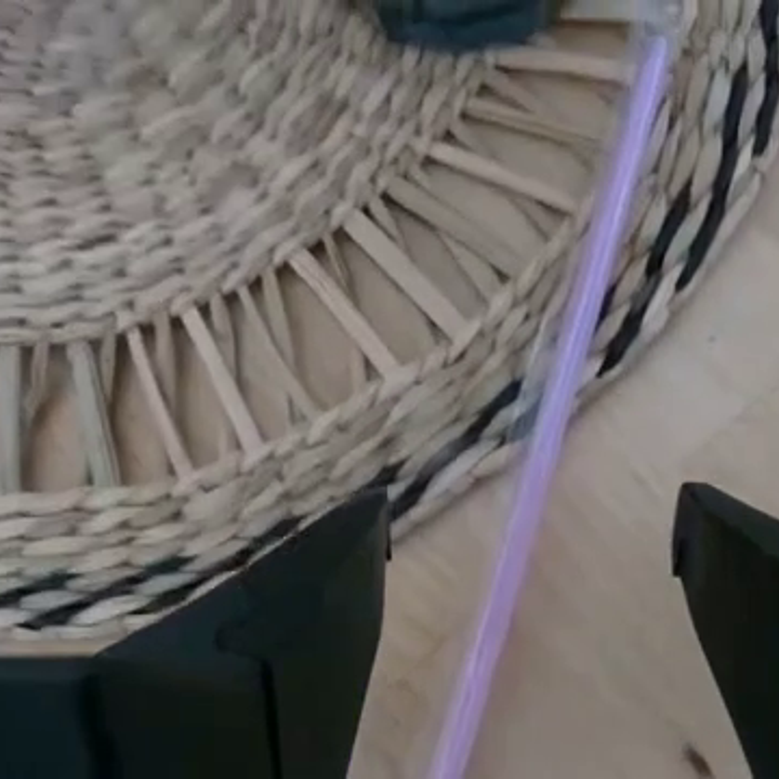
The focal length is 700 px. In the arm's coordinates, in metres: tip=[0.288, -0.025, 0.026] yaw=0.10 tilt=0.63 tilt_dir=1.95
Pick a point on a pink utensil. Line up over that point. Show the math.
Pink utensil: pixel (570, 371)
Where the gripper would land: (544, 523)
Error right in the image ≈ 0.006 m
Error up in the image ≈ 0.030 m
Image right, in the arm's axes = (cos(yaw), sin(yaw)) = (cos(0.10), sin(0.10)) = (0.995, 0.100)
Image up, in the arm's axes = (-sin(yaw), cos(yaw)) = (-0.100, 0.995)
Move = error right × image right + error up × image up = 0.006 × (0.995, 0.100) + 0.030 × (-0.100, 0.995) = (0.003, 0.030) m
Goal = tip + move = (0.288, -0.025) + (0.003, 0.030) = (0.291, 0.005) m
Length of the move = √(0.003² + 0.030²) = 0.030 m
Lined up before the move (within 0.02 m)? 0.030 ≥ 0.02, so no
